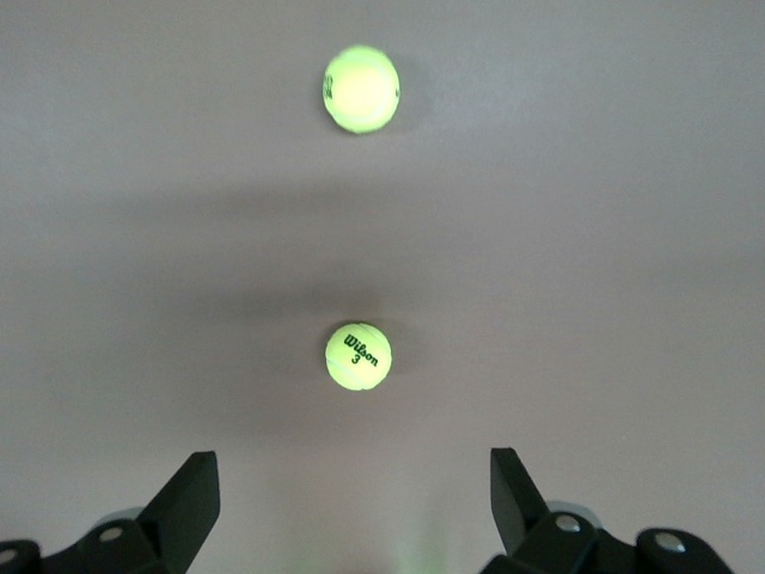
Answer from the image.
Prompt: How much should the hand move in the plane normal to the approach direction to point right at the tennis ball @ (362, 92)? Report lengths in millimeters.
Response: Move 5 mm to the left and 194 mm up.

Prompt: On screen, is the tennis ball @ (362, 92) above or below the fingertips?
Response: In the photo, the tennis ball @ (362, 92) is above the fingertips.

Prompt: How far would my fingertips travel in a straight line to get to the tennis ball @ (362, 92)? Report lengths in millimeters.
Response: My estimate: 307 mm.

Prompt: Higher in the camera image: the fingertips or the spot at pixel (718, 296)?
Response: The spot at pixel (718, 296) is higher in the camera image.

